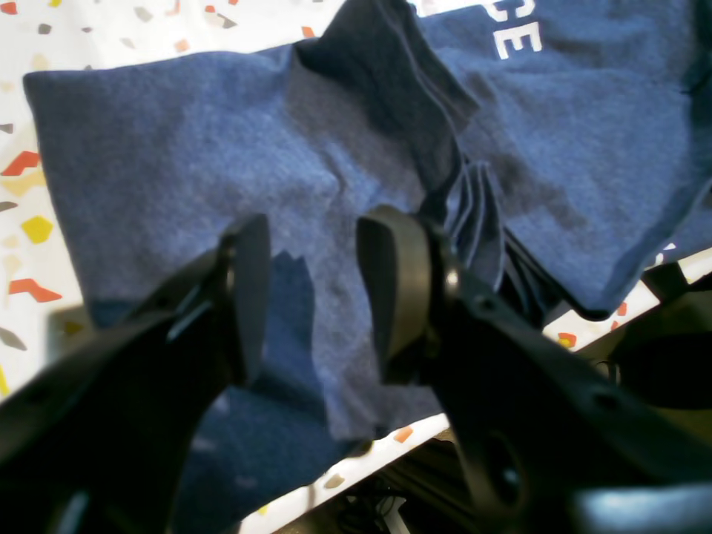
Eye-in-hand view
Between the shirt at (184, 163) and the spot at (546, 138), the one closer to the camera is the shirt at (184, 163).
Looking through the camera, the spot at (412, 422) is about eighteen centimetres away.
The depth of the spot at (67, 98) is sixteen centimetres.
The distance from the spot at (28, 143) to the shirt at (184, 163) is eight centimetres.
